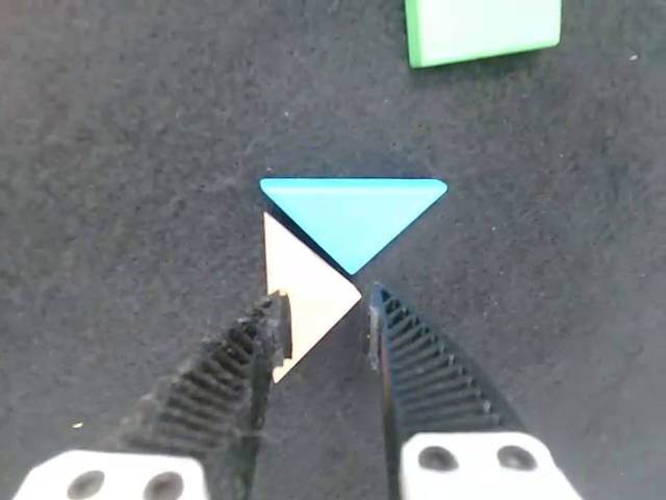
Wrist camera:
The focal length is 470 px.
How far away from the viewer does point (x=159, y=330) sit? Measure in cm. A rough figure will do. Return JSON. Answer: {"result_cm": 13}
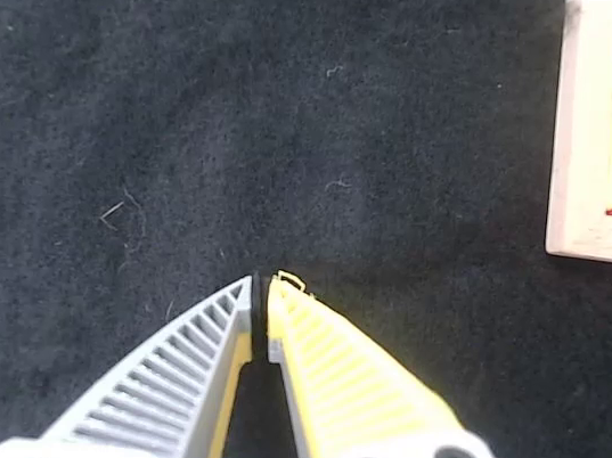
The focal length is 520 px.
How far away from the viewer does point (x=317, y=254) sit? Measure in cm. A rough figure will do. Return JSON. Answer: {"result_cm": 13}
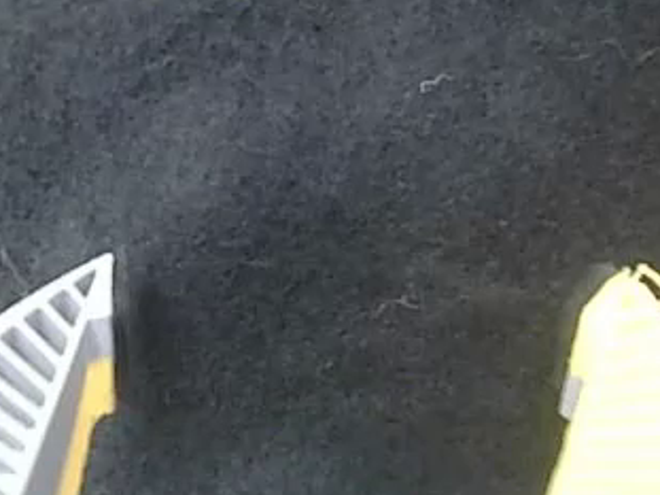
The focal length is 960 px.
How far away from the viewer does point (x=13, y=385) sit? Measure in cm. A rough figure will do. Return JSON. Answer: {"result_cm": 10}
